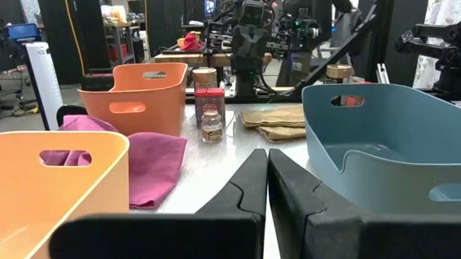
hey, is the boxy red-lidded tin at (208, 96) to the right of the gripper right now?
no
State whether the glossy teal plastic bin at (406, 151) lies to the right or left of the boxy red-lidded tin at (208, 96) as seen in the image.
right
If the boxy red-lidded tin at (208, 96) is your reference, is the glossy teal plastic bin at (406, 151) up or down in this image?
down
